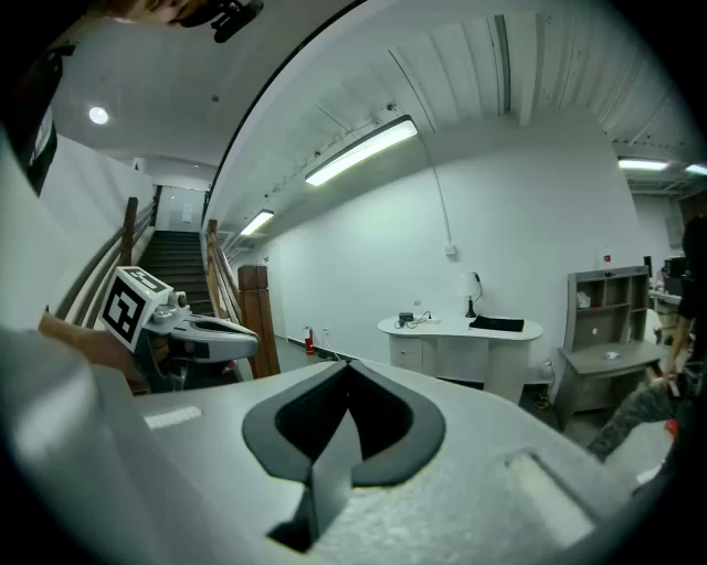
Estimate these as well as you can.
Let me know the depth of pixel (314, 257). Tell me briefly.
Around 2.47 m.
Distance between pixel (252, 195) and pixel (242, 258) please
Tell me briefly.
It's about 3.10 m.
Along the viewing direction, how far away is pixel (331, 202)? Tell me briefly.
Roughly 2.20 m from the viewpoint.
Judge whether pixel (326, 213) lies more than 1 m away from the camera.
Yes.
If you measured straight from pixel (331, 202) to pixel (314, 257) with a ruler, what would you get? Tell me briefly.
Close to 0.85 m.
